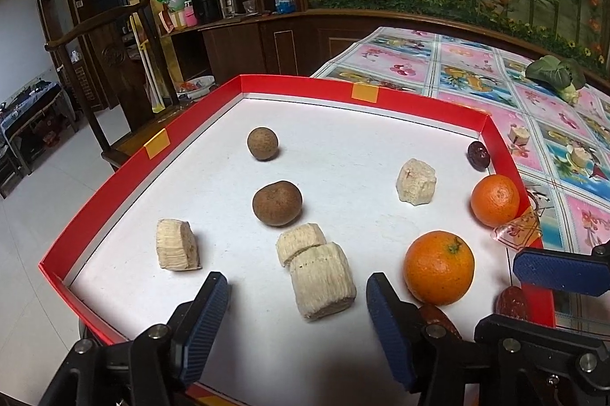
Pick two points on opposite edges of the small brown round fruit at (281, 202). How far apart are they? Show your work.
Real size ≈ 2.5 cm
Edges: (256, 215), (300, 193)
Apparent size = √((300 − 256)² + (215 − 193)²) = 49 px
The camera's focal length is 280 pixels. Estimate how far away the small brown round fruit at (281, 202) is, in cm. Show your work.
Depth = focal length × real size / apparent size = 280 × 2.5 / 49 = 14.3 cm
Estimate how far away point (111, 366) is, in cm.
5.7
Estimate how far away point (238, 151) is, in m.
0.206
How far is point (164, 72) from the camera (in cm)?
94.8
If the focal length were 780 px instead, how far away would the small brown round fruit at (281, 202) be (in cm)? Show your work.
Depth = focal length × real size / apparent size = 780 × 2.5 / 49 = 39.8 cm
